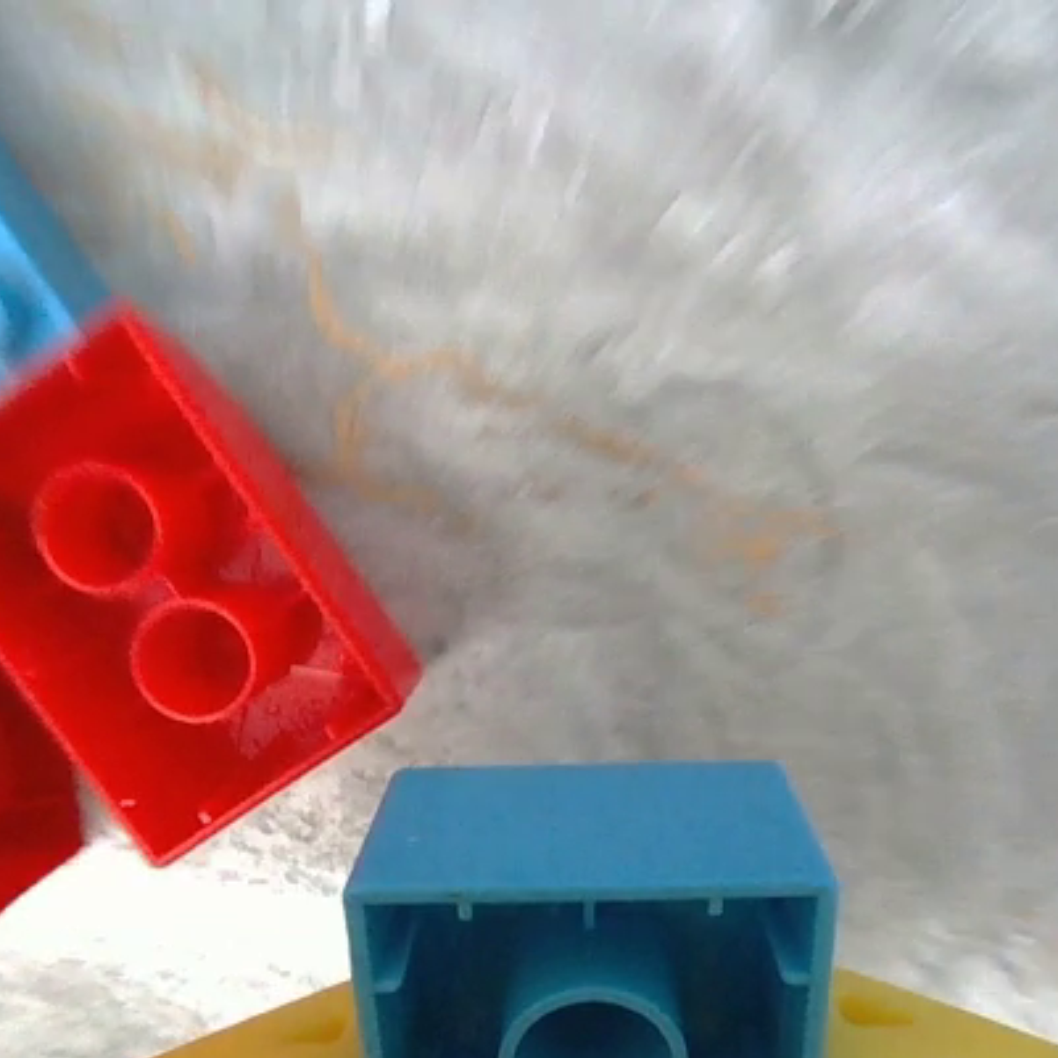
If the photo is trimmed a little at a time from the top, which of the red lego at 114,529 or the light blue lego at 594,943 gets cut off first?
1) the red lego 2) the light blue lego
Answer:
1
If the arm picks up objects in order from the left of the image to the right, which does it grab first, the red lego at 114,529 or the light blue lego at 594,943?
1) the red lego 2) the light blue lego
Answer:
1
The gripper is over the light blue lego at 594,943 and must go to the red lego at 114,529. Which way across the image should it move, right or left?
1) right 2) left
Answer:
2
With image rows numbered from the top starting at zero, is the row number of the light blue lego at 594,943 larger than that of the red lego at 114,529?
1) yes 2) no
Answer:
1
